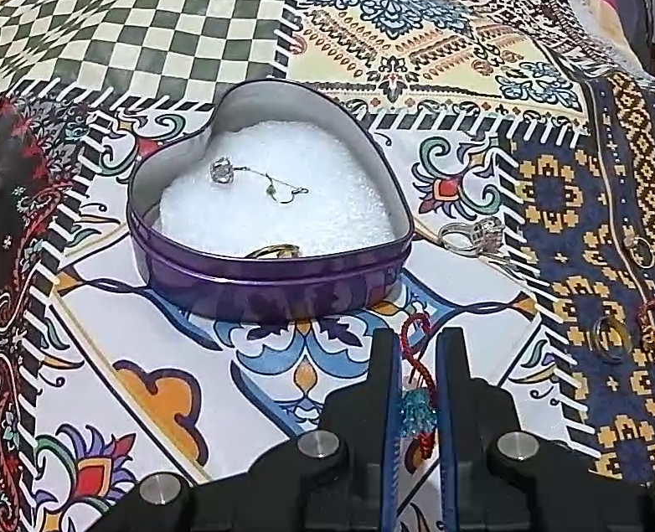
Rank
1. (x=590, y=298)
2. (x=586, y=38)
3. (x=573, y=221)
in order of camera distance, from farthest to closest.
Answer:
(x=586, y=38)
(x=573, y=221)
(x=590, y=298)

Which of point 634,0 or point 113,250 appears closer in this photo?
point 113,250

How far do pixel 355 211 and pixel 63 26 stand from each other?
232mm

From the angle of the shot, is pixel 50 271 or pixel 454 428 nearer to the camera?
pixel 454 428

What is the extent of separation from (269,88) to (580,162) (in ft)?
0.553

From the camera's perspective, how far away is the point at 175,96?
0.241 meters

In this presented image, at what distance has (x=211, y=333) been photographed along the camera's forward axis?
0.170 meters

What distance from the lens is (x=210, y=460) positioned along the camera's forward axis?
144 mm

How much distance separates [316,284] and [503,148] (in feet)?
0.440

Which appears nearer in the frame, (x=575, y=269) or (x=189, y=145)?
(x=189, y=145)

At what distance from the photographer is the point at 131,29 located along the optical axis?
242mm

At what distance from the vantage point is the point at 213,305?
170 mm

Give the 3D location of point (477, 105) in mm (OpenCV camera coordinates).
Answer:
(76, -82, 245)

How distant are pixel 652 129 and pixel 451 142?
14.3 centimetres

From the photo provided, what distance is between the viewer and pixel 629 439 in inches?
6.76

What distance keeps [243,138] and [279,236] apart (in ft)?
0.170

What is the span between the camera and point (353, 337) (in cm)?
18.1

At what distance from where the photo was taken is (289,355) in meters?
0.171

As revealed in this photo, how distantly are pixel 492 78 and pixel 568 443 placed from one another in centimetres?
19.7

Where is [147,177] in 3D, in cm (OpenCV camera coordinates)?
(-6.4, -3.0, 17.2)

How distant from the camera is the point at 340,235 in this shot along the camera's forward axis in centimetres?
17.8

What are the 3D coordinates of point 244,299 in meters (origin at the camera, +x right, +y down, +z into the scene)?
(-0.027, 0.011, 0.168)

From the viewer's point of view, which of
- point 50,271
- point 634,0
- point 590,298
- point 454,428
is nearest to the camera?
point 454,428
